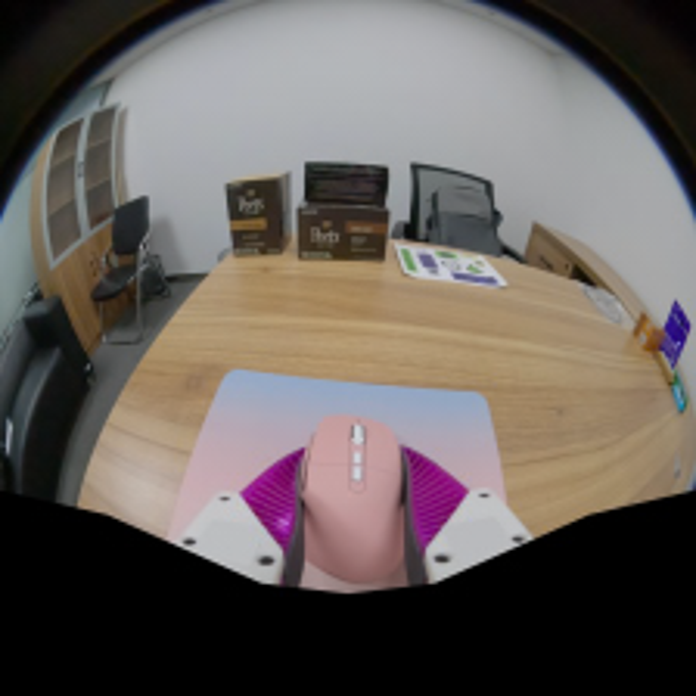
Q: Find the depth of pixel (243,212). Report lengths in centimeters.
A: Approx. 40.5 cm
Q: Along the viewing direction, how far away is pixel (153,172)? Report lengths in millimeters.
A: Approx. 1249 mm
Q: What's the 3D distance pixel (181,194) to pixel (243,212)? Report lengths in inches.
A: Approx. 65.3 in
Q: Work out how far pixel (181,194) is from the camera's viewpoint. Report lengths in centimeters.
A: Approx. 141.3 cm
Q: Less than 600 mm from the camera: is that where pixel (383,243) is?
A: Yes
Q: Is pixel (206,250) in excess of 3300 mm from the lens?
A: No
